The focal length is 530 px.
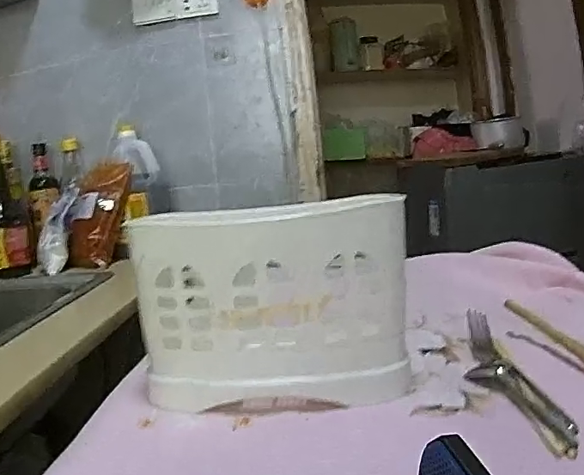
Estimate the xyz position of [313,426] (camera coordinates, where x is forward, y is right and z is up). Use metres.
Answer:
(0.310, 0.016, -0.115)

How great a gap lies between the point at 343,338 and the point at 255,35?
2.636 feet

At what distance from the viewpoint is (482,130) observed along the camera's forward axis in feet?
5.539

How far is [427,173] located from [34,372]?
130.3cm

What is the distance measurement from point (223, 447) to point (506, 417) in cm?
17.8

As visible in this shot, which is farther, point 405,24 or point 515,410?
point 405,24

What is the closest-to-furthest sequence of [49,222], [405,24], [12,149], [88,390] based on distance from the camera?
1. [88,390]
2. [49,222]
3. [12,149]
4. [405,24]

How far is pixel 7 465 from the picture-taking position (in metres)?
0.307

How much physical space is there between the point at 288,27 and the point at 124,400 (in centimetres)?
83.0

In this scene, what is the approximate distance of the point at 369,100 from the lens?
2.296m

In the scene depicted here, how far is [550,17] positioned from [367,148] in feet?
3.182

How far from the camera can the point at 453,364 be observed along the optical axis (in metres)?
0.391

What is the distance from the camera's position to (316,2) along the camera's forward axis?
2238 millimetres

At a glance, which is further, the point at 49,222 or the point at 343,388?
the point at 49,222

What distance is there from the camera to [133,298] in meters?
0.656

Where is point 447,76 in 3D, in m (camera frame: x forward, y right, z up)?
(2.268, 0.730, 0.732)

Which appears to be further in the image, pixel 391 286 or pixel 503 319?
pixel 503 319

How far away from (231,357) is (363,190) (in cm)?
203.2

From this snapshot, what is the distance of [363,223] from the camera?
0.322 metres

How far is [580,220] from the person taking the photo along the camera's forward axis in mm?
1386

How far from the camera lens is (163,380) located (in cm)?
34.5

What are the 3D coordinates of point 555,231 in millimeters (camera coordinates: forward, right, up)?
(1383, 762, 33)

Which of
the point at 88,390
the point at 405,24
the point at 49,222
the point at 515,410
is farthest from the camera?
the point at 405,24
